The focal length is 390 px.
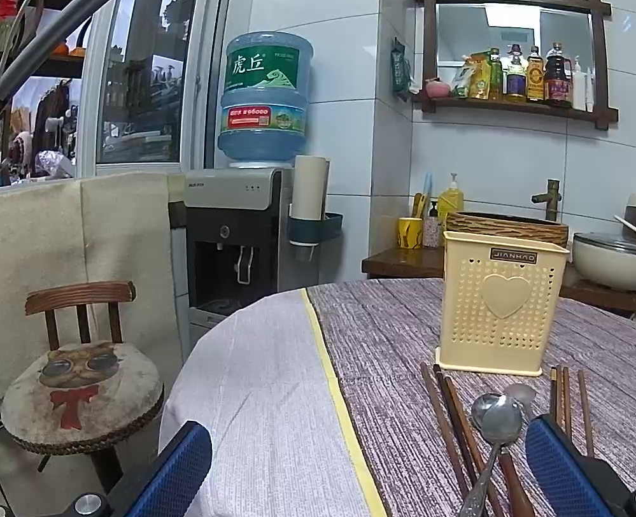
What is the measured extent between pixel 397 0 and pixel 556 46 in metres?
0.580

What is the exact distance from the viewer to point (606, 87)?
1020 millimetres

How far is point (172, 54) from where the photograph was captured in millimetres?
1080

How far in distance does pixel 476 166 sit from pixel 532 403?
1.176 metres

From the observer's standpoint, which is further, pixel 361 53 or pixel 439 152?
pixel 439 152

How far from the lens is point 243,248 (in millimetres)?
1054

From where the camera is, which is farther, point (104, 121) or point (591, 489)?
point (104, 121)

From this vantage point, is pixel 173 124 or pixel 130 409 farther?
pixel 173 124

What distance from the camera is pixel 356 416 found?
33.1cm

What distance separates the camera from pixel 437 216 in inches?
51.69

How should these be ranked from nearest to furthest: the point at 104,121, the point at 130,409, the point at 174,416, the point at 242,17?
the point at 174,416 < the point at 130,409 < the point at 104,121 < the point at 242,17

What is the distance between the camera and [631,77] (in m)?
0.982

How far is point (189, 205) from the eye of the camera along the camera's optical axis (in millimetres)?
1089

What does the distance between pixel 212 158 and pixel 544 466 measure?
1.289 meters

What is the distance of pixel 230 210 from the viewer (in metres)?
1.024

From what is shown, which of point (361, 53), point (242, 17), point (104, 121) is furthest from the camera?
point (242, 17)

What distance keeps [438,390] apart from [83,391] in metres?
0.549

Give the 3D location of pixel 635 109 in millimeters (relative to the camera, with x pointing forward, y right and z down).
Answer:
(1000, 1120, -605)

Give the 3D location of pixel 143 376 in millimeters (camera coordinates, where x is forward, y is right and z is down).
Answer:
(610, -309, 194)

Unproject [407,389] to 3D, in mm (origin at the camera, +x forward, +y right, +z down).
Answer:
(378, 91, 135)

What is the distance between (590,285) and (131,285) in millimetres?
1115

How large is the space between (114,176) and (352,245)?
0.721m

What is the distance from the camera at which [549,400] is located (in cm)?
34.0
